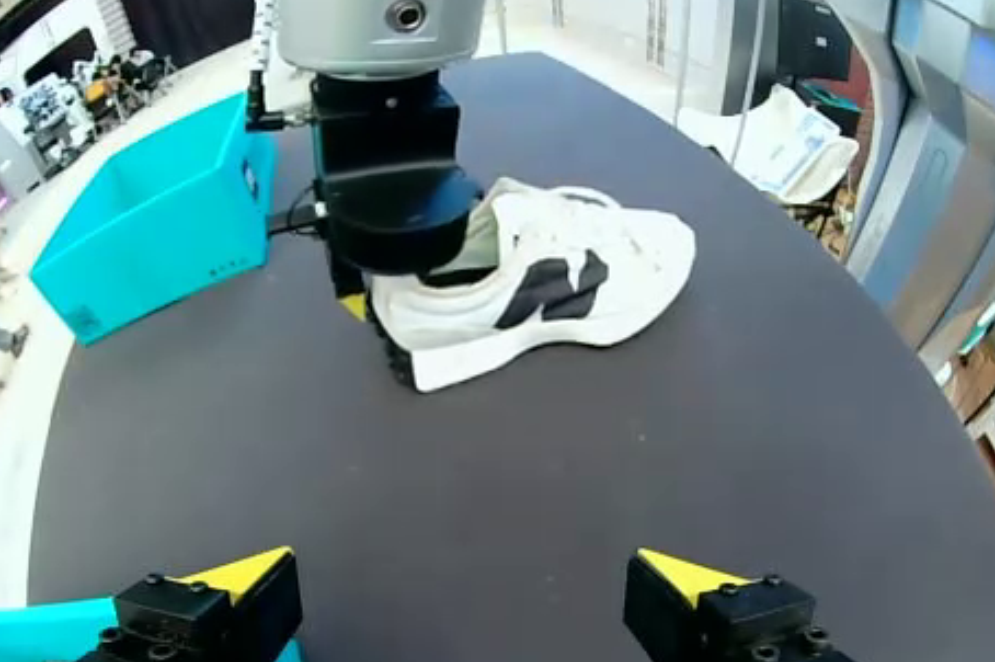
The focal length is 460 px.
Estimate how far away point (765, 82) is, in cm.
129.4
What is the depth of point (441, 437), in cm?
34.3
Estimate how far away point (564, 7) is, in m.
3.56
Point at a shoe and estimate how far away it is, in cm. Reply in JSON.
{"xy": [562, 266], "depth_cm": 32.3}
